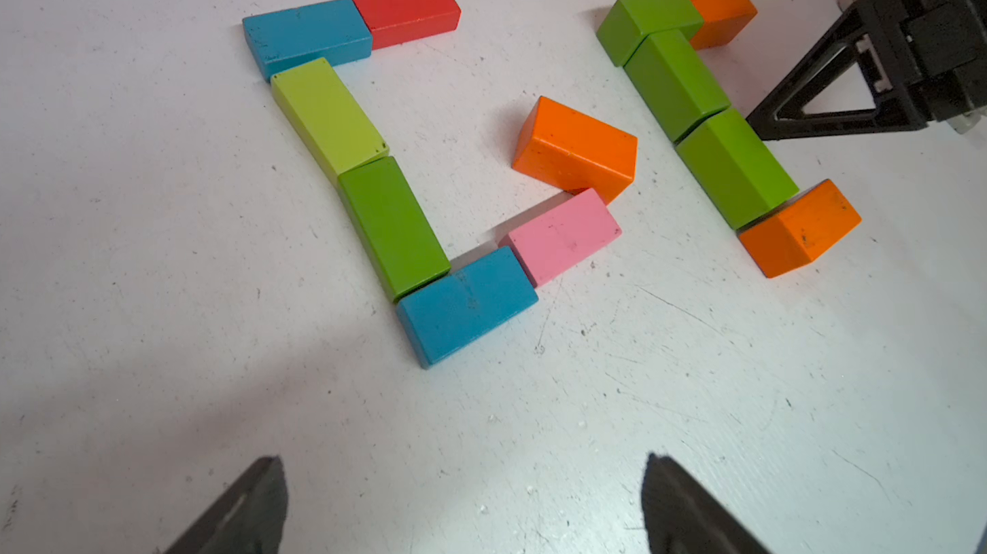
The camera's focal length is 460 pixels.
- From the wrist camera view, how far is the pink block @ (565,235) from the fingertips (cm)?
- Approximately 15.2 cm.
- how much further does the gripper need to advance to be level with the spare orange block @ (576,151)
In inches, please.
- 6.5 in ahead.
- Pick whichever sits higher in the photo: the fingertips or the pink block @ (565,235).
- The pink block @ (565,235) is higher in the photo.
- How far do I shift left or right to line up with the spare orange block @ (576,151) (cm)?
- Roughly 6.0 cm right.
